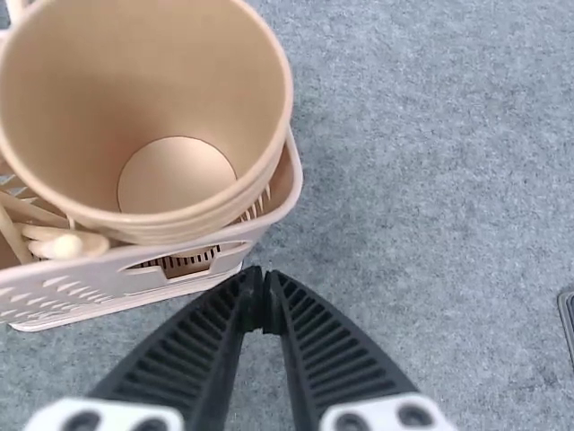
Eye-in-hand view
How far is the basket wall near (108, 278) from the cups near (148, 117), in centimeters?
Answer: About 6.7 cm.
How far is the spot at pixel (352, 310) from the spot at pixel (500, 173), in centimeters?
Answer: About 17.9 cm.
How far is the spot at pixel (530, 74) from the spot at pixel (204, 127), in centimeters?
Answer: About 35.4 cm.
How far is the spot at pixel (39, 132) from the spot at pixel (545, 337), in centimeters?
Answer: About 35.5 cm.
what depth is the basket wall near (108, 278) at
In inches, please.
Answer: About 6.3 in.
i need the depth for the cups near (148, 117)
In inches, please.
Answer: About 6.6 in.
